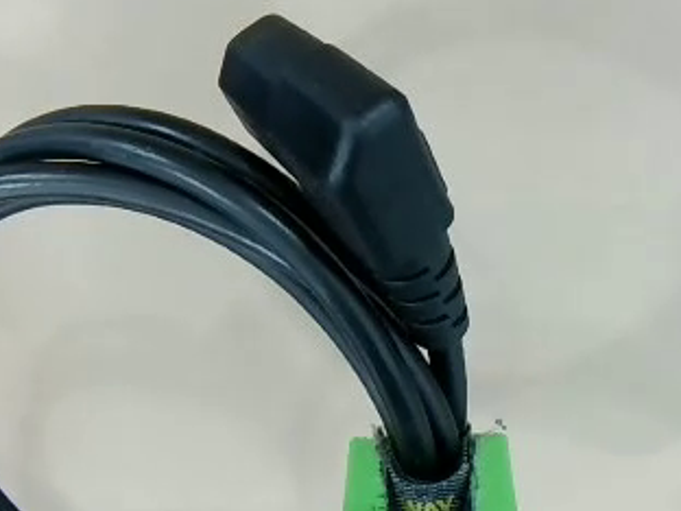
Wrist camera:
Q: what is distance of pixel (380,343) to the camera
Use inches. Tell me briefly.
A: Looks like 4.9 in.
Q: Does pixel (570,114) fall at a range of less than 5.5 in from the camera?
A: Nope.
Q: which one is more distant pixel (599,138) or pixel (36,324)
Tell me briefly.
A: Pixel (36,324) sits farther back.
